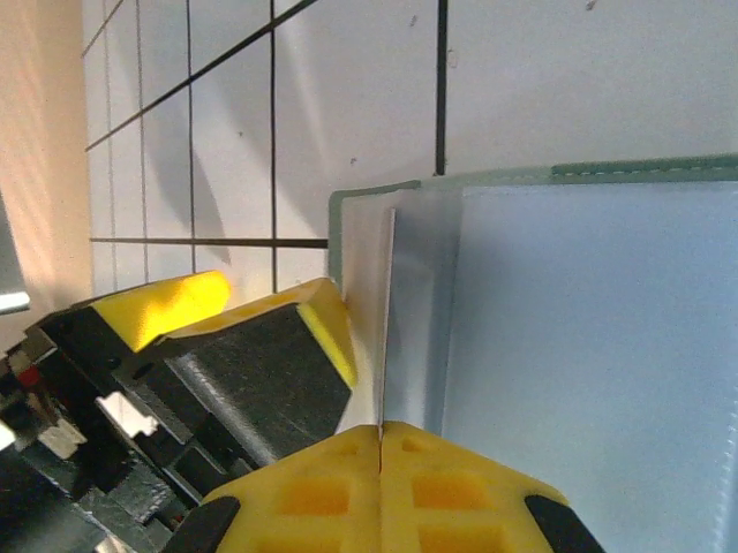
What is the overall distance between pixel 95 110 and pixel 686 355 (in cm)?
54.6

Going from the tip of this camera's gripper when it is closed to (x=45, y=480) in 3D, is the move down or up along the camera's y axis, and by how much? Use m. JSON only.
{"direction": "down", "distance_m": 0.023}

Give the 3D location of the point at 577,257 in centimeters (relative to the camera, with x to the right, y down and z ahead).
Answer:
(5.0, -0.6, 10.9)

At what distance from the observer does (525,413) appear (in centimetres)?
12.0

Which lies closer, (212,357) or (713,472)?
(713,472)

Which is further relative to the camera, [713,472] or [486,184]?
[486,184]

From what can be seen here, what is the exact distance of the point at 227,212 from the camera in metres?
0.25

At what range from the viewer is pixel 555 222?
0.11 m

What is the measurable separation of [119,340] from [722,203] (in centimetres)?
22.2

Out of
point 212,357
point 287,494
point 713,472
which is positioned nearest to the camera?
point 287,494

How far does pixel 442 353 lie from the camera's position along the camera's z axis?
5.45 inches

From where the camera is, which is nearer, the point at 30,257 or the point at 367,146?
the point at 367,146

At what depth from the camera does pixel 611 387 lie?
0.10 m

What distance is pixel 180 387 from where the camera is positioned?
113 mm

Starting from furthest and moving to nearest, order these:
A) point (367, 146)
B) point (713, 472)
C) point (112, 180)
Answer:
point (112, 180) → point (367, 146) → point (713, 472)

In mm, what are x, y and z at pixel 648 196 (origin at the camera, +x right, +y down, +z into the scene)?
(61, -18, 98)

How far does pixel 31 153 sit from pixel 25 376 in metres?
0.53

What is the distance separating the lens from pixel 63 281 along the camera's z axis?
22.66 inches

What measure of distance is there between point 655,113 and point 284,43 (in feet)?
0.53

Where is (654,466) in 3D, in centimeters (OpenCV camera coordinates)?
(6.3, 4.1, 9.9)

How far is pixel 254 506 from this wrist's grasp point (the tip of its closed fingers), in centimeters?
3.6

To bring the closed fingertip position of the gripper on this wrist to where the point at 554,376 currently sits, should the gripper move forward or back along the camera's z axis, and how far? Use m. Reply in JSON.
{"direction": "forward", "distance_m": 0.021}

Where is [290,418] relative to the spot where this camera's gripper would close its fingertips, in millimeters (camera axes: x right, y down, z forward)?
(-24, 4, 35)

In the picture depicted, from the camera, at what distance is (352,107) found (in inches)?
6.70

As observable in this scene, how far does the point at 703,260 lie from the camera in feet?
0.30

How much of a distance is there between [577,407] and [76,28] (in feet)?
2.09

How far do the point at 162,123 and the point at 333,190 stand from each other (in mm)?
209
